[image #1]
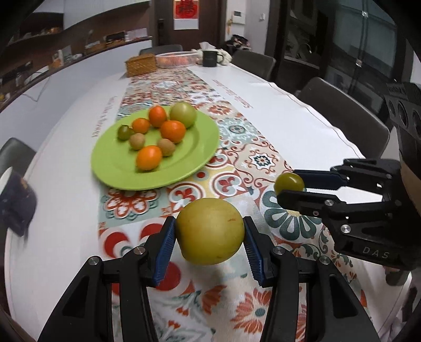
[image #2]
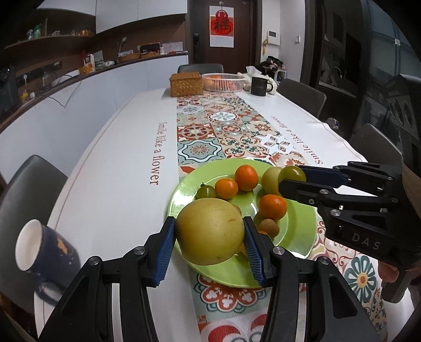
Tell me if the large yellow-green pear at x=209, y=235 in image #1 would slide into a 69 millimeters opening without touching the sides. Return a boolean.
True
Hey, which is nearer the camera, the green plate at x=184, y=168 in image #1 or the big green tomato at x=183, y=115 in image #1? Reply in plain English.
The green plate is closer.
